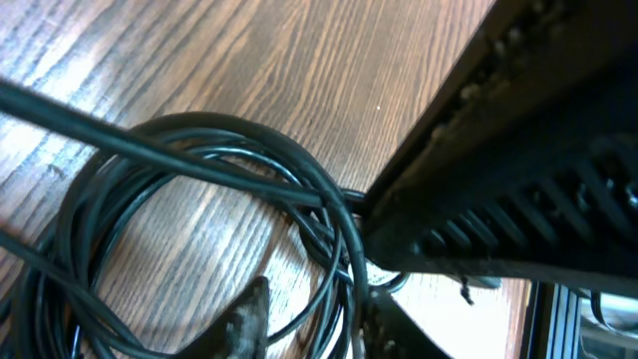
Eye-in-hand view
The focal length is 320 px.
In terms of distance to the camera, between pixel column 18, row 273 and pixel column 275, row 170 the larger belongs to pixel column 275, row 170.
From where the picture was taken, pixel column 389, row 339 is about 6 cm away.
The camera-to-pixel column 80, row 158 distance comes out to 12 cm.
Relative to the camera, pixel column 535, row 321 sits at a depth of 29 cm.
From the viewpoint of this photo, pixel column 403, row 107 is 22 cm away.
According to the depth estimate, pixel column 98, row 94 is 12 cm from the camera.
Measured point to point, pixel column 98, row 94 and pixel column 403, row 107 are 17 cm apart.
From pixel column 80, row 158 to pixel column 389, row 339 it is 12 cm.
